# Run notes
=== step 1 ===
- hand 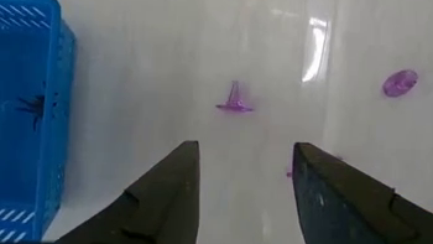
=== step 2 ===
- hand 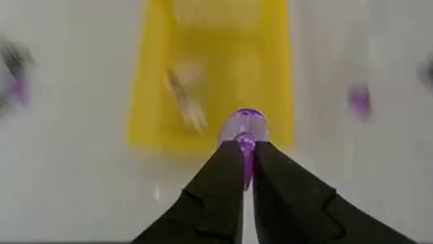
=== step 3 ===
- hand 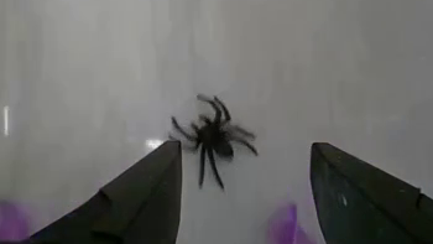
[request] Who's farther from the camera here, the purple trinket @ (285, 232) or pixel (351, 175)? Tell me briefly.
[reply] The more distant is the purple trinket @ (285, 232).
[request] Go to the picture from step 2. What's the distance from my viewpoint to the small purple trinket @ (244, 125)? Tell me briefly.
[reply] It's 11.5cm away.
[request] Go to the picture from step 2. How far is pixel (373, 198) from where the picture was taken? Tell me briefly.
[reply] Roughly 31.1cm.
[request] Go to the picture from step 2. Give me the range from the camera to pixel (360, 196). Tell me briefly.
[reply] Somewhere near 31.2cm.
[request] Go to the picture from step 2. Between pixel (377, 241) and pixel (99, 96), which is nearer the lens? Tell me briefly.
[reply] Pixel (377, 241) is nearer.
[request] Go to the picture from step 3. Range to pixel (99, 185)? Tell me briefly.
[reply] Estimated at 14.2cm.
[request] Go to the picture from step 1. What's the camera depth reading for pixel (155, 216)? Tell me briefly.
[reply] 6.7cm or so.
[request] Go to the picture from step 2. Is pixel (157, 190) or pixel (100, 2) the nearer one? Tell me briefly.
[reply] Pixel (157, 190).
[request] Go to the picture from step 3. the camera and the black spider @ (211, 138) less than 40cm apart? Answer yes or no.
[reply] yes
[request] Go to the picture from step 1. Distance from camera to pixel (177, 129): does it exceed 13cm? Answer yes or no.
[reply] yes
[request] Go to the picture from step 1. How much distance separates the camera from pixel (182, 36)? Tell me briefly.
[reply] I'd say 27.4cm.
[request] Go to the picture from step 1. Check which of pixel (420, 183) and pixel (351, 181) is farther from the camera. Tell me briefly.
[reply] The farther one is pixel (420, 183).
